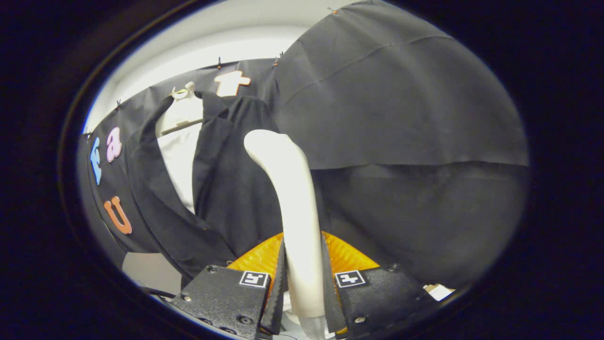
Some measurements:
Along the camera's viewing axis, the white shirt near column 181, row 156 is 8.0 inches out.
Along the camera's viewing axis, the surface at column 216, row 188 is 8.9 inches out.
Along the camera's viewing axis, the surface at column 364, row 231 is 21.9 inches out.
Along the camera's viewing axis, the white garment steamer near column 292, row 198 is 4.6 inches out.
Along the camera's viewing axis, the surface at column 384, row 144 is 14.0 inches out.
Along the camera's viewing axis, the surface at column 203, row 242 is 7.8 inches out.
